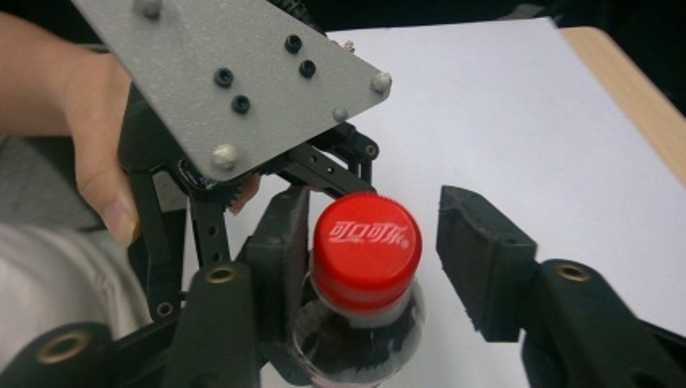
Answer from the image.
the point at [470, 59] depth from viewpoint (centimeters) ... 44
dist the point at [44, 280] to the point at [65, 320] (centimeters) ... 4
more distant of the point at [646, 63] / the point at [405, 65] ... point at [646, 63]
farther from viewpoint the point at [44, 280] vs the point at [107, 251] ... point at [107, 251]
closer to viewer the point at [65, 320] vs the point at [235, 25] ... point at [235, 25]
